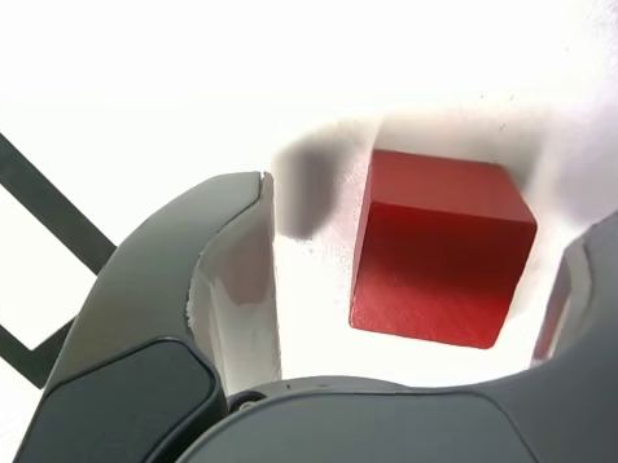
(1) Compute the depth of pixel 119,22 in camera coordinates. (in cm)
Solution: 15.0 cm.
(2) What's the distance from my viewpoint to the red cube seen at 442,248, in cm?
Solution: 12.8 cm.
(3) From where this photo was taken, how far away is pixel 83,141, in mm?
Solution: 170 mm.
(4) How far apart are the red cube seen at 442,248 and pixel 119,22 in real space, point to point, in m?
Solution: 0.116 m.
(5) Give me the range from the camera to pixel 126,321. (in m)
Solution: 0.075 m.
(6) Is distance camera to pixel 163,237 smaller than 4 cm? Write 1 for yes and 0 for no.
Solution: 0
